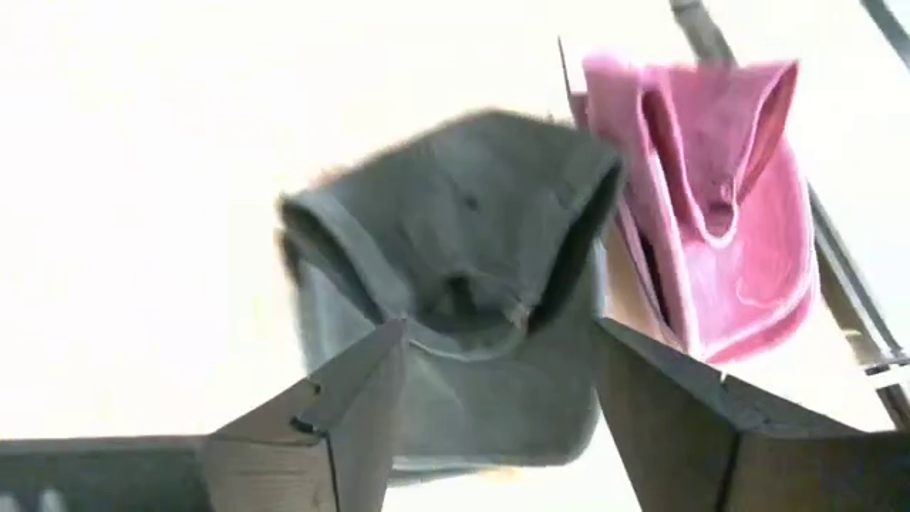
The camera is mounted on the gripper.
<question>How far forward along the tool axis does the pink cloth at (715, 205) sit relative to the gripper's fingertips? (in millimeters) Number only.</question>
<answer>185</answer>
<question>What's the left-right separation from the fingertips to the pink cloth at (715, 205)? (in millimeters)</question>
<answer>right by 149</answer>
